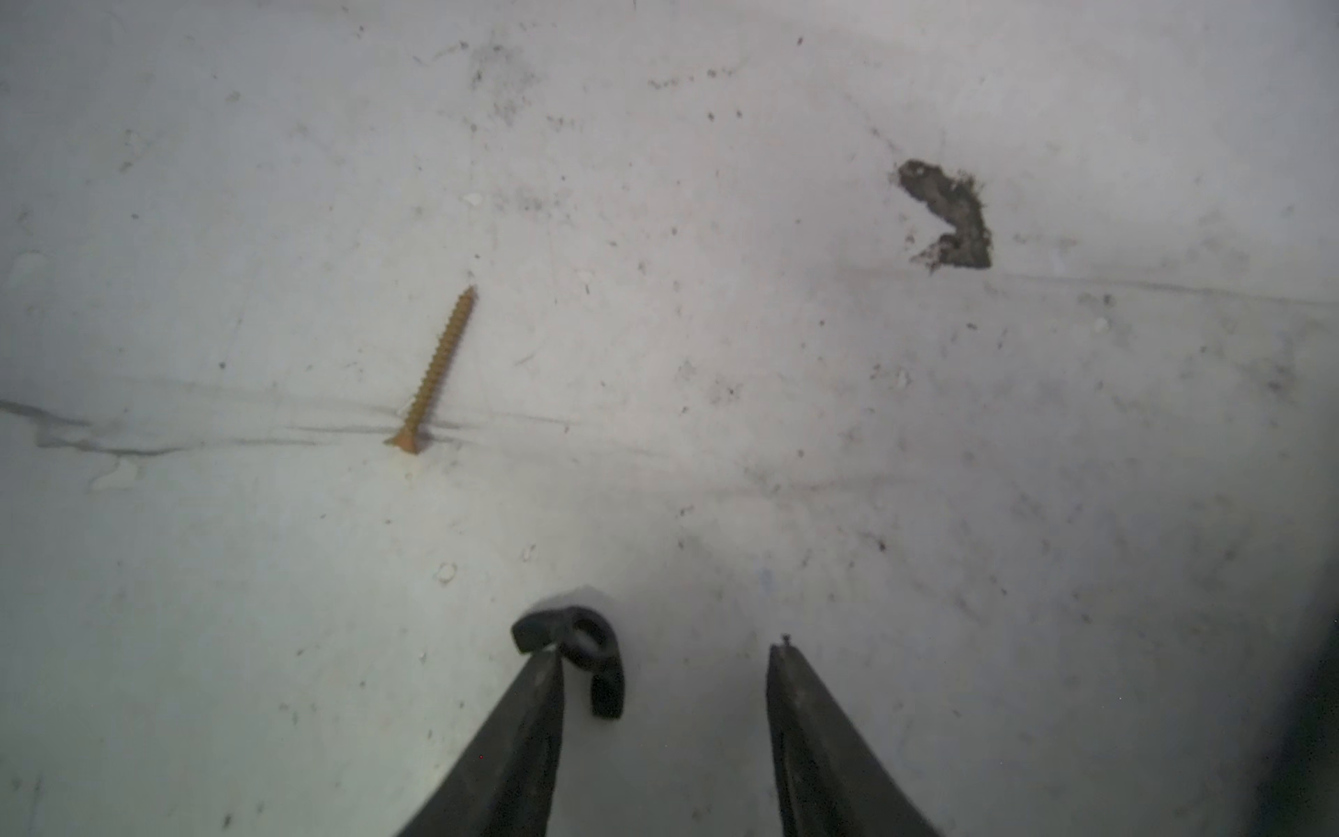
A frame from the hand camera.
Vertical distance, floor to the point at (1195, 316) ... 0.0 centimeters
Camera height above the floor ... 10.8 centimeters
